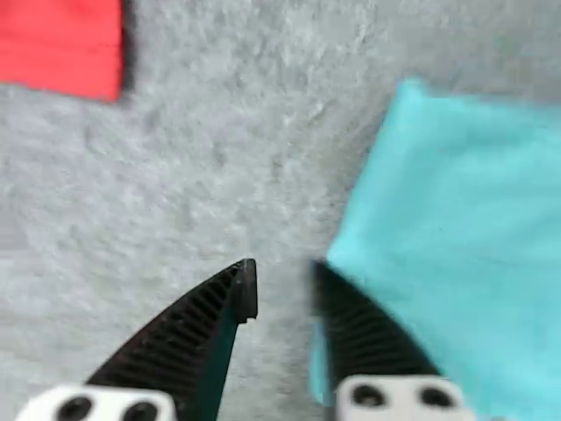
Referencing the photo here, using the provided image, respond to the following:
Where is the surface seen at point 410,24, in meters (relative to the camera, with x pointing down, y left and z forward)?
(-0.072, -0.056, 0.158)

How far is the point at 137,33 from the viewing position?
15.7 cm

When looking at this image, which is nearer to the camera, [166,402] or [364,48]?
[166,402]

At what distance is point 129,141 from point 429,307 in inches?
6.30

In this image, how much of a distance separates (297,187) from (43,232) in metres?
0.120

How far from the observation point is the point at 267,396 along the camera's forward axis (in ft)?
0.731

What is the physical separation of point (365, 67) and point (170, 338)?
12.8cm

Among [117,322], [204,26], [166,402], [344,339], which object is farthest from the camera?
[117,322]

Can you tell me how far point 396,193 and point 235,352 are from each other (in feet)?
0.385

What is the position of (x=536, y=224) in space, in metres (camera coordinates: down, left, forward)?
(0.008, -0.119, 0.179)

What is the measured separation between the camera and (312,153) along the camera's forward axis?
176 mm

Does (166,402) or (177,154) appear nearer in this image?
(166,402)

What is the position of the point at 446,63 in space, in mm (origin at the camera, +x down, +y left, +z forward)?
(-58, -72, 164)

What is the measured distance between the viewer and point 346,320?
10.0 cm

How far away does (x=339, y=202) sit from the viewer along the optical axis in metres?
0.184

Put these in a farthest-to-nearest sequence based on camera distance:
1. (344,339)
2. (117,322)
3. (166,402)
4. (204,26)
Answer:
(117,322)
(204,26)
(344,339)
(166,402)

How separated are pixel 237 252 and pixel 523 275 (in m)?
0.136

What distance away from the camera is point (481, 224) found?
180 millimetres

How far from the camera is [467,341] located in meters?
0.202

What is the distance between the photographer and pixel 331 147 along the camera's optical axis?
175 mm

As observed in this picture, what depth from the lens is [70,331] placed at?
0.671 feet

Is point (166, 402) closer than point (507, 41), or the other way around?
point (166, 402)

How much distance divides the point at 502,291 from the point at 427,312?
0.120ft
